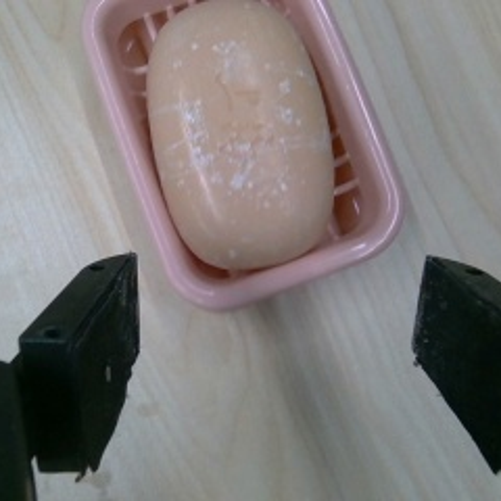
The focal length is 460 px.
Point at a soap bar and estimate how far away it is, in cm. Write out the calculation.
Location: (241, 140)
Edge pixels: (155, 152), (327, 115)
Size in pixels = sqrt((327 - 155)^2 + (152 - 115)^2) = 176 px
Physical size ≈ 5.7 cm
Distance = focal length * physical size / size in pixels = 460 * 5.7 / 176 = 14.9 cm
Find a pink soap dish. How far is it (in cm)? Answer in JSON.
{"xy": [122, 21], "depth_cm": 15.9}
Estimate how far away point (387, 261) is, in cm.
18.2
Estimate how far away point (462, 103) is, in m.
0.188
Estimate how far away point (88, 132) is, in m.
0.185
